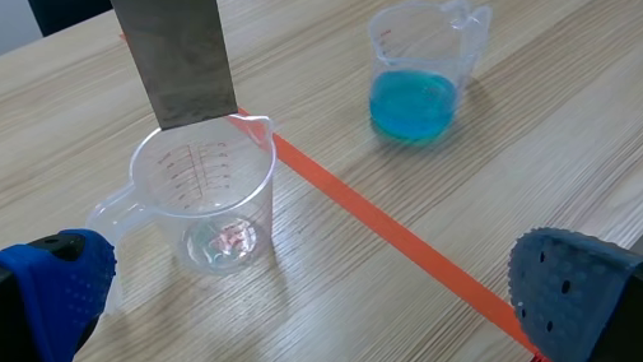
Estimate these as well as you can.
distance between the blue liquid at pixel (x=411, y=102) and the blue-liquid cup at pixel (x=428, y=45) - 3 in
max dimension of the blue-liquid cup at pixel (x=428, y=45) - 4 in
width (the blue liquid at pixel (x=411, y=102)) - 3 in
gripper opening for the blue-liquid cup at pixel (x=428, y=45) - 3 in
